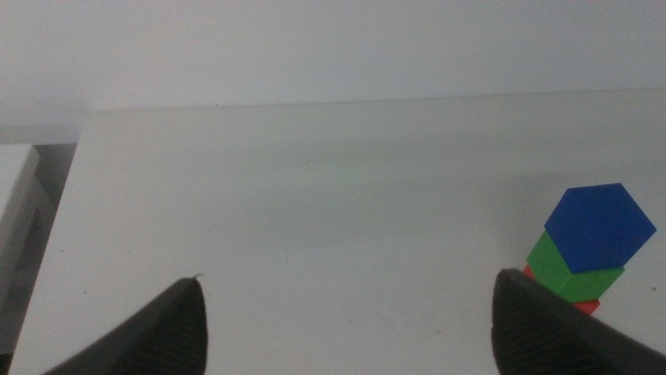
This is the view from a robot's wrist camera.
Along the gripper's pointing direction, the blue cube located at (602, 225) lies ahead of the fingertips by 22.5 centimeters.
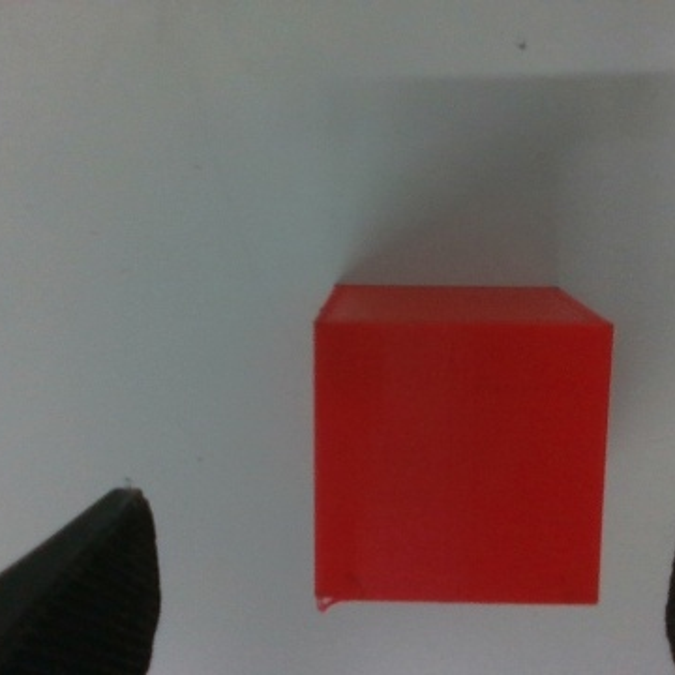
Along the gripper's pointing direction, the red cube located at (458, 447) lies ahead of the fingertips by 3.0 centimeters.
